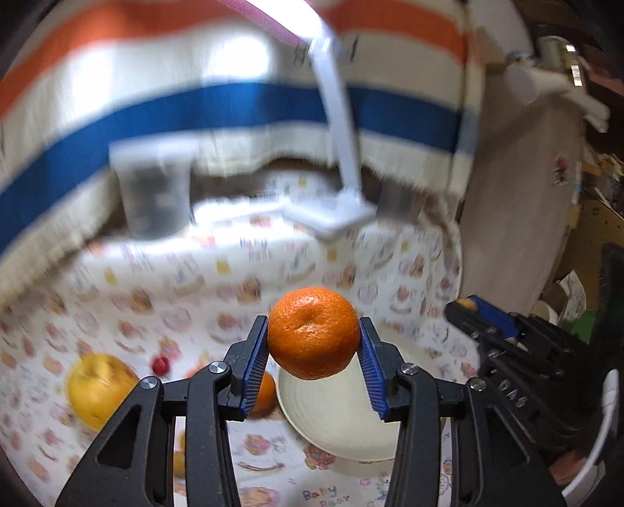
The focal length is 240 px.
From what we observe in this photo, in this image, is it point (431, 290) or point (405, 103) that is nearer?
point (405, 103)

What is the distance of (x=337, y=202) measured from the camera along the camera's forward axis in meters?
0.330

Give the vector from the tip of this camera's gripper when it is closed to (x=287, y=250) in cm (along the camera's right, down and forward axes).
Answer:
(-2.6, -4.6, 14.2)

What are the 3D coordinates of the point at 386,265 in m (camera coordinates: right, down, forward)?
(0.114, 0.007, 0.349)

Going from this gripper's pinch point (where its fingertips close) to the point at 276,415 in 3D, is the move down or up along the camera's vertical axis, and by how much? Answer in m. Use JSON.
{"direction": "down", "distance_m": 0.127}

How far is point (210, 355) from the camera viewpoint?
26.6 cm

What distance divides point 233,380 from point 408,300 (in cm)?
34.3

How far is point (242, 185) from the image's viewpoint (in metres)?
0.330

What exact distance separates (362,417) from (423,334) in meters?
0.225

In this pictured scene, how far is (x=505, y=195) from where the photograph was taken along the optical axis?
0.931 feet

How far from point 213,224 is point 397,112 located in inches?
10.03

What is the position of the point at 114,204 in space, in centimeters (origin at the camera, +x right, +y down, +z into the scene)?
(-22.3, -6.4, 19.8)

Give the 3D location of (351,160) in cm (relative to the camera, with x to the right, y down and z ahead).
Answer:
(5.4, -13.2, 29.3)

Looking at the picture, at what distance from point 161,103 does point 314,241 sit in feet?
0.861

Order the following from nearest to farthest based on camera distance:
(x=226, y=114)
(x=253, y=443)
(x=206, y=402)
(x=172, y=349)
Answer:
(x=206, y=402) < (x=253, y=443) < (x=226, y=114) < (x=172, y=349)

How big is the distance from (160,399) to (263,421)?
0.620ft

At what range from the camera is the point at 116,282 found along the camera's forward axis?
0.637 feet

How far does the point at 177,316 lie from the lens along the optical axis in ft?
0.800

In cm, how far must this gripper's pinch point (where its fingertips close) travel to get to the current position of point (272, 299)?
16.6

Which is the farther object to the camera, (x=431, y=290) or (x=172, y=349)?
(x=431, y=290)

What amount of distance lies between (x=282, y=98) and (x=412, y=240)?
28.6cm

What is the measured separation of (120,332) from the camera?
0.712 ft

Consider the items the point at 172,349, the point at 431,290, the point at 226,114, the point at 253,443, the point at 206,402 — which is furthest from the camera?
the point at 431,290

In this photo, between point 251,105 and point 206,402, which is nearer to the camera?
point 206,402

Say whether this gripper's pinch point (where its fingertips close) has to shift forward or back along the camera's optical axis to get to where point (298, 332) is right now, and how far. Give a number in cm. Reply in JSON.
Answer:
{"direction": "back", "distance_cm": 3.3}

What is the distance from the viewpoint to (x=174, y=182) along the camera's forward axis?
204 millimetres

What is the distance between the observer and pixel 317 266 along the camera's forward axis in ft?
0.975
